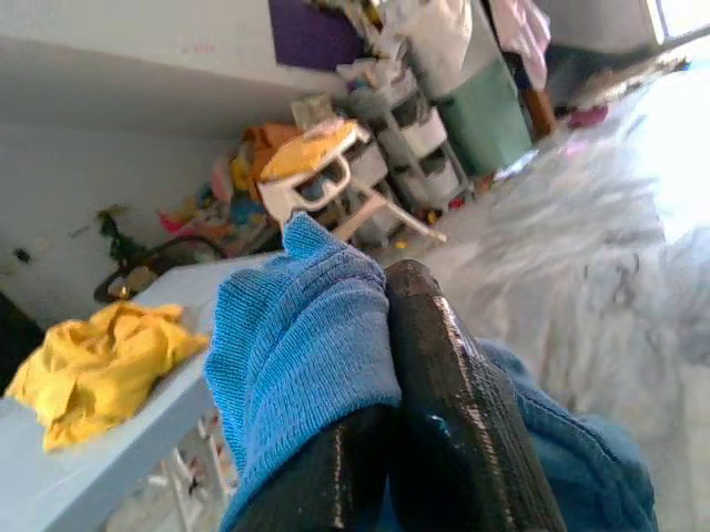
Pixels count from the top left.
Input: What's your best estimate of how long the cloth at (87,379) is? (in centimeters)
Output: It comes to about 24.3 centimeters.
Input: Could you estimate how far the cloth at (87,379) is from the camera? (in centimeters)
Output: Depth: 53.6 centimeters.
